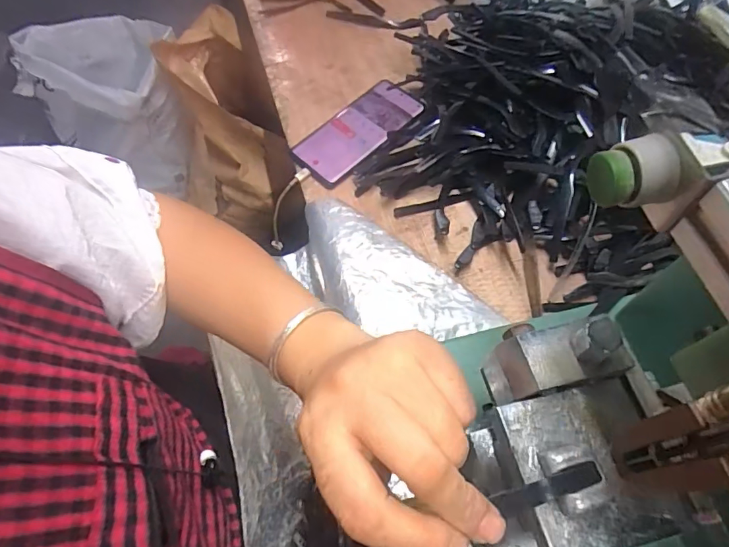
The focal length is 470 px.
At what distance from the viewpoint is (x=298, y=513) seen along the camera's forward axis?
46.2cm

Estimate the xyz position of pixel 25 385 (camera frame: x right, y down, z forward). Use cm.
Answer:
(-16.2, 5.3, 22.5)

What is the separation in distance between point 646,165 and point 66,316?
0.286 m

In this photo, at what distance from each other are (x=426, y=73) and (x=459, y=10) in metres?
0.118

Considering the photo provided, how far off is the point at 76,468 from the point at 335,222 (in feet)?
1.118

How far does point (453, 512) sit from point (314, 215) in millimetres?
389

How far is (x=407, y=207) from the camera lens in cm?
54.3

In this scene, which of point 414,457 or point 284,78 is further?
point 284,78

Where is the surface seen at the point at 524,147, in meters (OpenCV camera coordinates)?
(0.171, -0.134, 0.504)

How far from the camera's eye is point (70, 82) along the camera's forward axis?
38.12 inches

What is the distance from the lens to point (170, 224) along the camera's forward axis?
0.351 meters

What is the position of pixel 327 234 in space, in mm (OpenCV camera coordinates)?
(-40, -42, 512)

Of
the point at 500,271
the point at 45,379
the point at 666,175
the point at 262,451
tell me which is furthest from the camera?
the point at 500,271

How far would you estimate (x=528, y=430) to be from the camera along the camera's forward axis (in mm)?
238

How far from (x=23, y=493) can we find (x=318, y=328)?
161mm

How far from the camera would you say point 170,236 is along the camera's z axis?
1.125 ft

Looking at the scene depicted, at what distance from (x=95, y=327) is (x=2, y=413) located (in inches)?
2.86

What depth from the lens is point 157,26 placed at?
1.105 meters

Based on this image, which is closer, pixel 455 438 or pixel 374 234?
pixel 455 438

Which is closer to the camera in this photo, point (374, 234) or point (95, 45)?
point (374, 234)

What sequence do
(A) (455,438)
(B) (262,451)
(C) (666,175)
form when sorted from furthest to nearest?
1. (B) (262,451)
2. (A) (455,438)
3. (C) (666,175)

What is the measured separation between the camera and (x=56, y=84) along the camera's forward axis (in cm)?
98.7

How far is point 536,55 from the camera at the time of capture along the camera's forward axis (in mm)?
551
